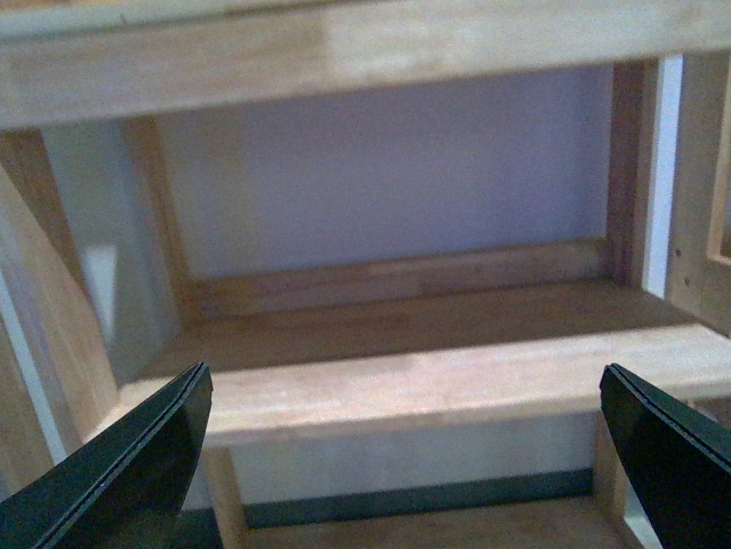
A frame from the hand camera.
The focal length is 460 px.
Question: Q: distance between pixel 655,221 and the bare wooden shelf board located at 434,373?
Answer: Approximately 35.1 cm.

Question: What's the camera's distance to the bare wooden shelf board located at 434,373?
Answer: Approximately 44.5 cm.

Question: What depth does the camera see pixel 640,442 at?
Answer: Approximately 8.9 cm.

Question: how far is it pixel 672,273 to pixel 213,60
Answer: Approximately 57.1 cm.

